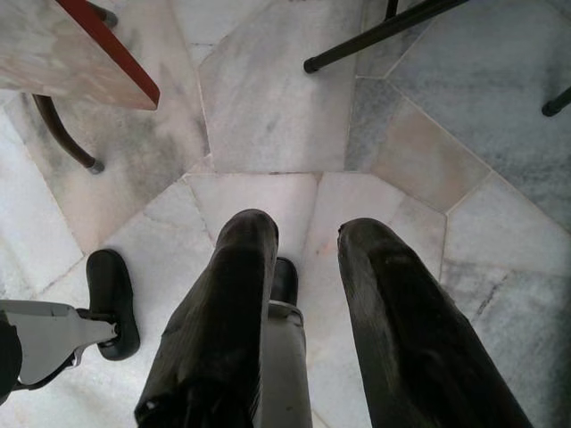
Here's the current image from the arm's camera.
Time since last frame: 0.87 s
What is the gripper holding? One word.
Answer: Nothing
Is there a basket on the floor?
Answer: No, there isn't one.
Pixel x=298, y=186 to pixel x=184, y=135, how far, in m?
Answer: I get 0.229 m.
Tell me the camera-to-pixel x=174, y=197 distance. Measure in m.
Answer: Looks like 0.658 m.
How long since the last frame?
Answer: 0.87 s
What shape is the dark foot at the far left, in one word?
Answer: Oval
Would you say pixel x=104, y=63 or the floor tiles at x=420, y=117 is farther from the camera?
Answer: The floor tiles at x=420, y=117 is the farther one.
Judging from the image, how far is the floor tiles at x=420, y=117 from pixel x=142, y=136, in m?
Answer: Best guess: 0.509 m.
